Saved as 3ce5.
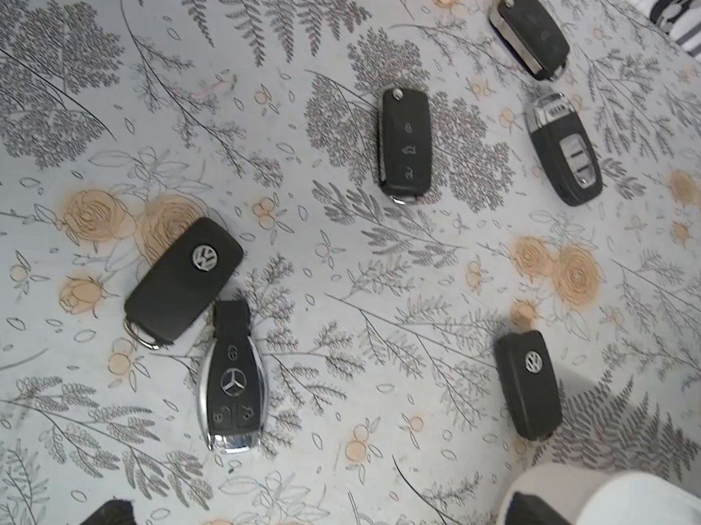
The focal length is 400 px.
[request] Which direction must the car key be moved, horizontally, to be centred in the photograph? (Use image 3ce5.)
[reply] right
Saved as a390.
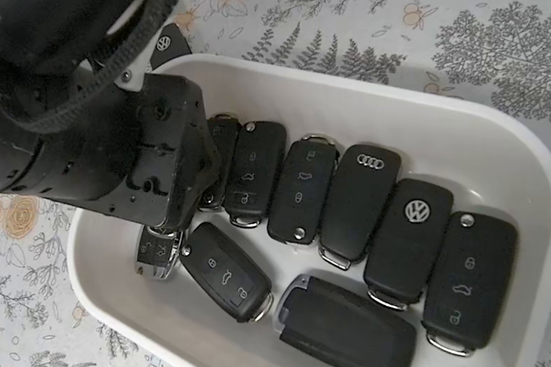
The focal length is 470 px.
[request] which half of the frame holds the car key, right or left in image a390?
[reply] right
